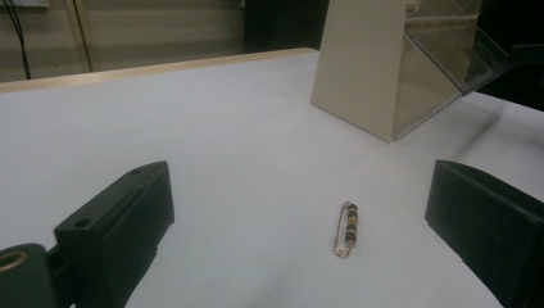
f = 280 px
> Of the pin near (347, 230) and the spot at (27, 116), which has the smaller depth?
pin near (347, 230)
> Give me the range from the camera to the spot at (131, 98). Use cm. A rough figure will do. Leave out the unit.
35
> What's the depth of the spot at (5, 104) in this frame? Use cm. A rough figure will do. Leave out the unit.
30
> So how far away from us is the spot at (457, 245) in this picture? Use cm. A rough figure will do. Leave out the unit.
8
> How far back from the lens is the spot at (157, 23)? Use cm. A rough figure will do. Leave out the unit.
144
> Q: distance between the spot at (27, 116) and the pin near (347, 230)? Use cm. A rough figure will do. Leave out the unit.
33
